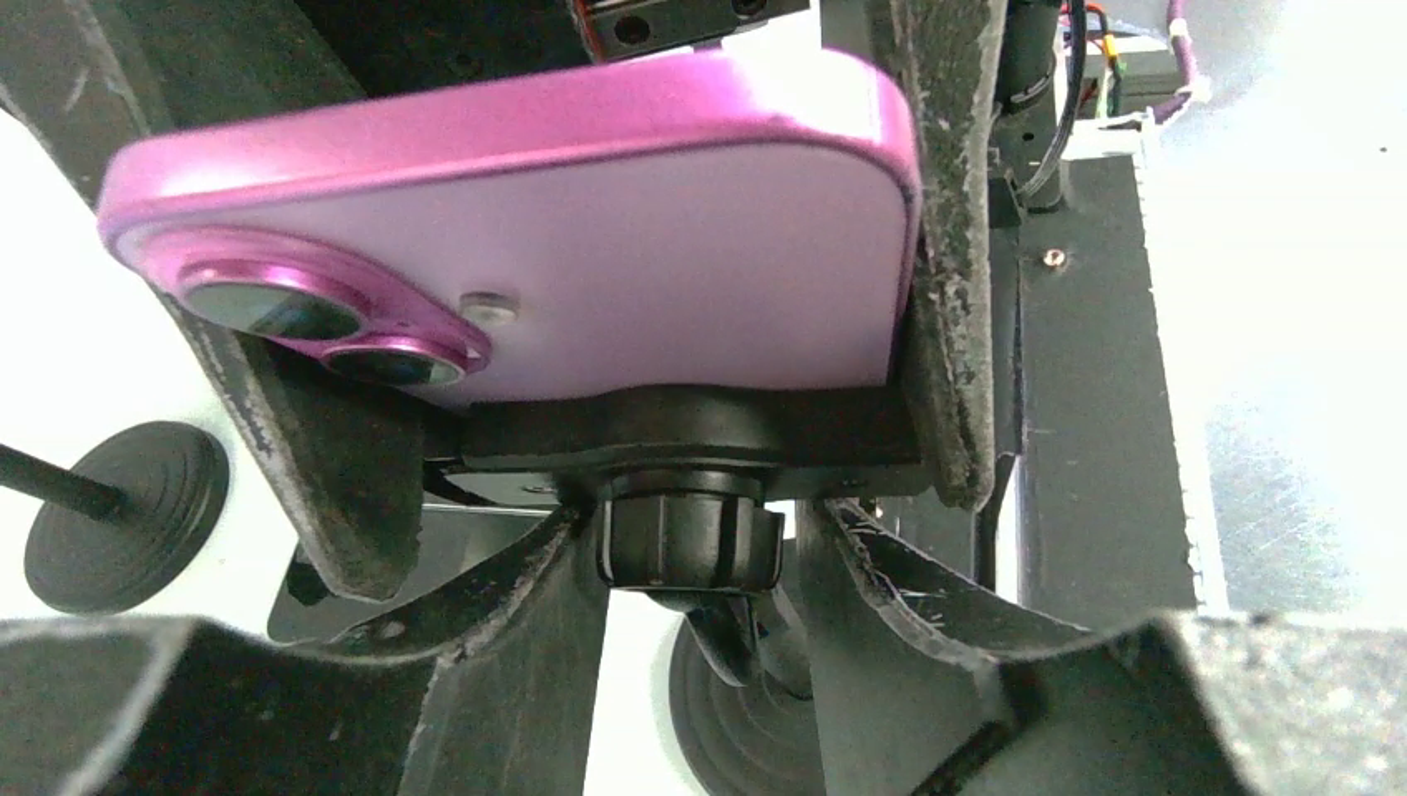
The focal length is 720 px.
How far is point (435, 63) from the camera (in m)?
0.112
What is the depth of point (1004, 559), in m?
0.284
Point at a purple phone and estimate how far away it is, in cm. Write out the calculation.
Location: (588, 231)
Edge pixels: (117, 256), (917, 211)
Apparent span = sqrt((917 - 117)^2 + (256 - 211)^2) = 801 px
True span ≈ 6.9 cm
Depth = focal length * true span / apparent span = 720 * 6.9 / 801 = 6.2 cm
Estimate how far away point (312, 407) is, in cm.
8.6
